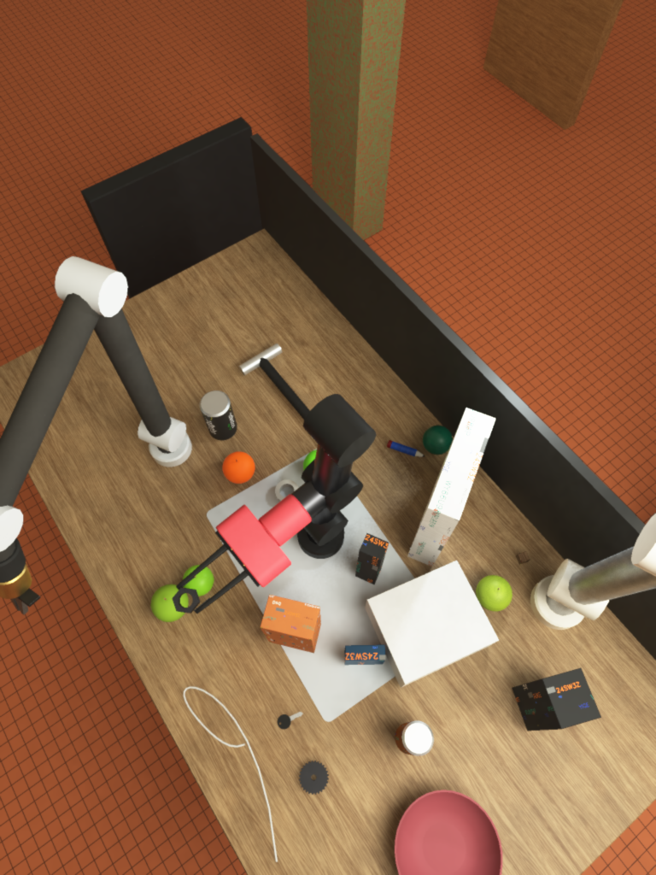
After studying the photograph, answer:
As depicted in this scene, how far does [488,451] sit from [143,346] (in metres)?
0.872

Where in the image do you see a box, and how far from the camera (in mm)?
[452, 487], 1036 mm

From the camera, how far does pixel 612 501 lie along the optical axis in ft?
3.430

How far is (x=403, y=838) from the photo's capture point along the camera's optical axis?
1.048 m

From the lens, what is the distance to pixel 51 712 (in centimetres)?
195.2

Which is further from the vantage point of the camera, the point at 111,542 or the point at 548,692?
the point at 111,542

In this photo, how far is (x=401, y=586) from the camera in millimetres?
1179

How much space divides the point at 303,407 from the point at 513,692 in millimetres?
737

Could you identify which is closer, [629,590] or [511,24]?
[629,590]

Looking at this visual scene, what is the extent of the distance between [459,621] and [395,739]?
0.806 feet

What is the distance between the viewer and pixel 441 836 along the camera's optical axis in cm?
106.7

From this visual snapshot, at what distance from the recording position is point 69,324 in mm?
887

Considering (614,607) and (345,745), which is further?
(614,607)

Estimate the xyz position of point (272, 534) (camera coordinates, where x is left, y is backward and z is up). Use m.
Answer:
(0.094, -1.026, -0.162)

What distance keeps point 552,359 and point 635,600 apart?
1.571m

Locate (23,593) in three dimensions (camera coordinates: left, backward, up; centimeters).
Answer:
(49.2, -99.0, -25.2)

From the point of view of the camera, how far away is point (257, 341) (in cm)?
153.5

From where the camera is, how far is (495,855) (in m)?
1.028
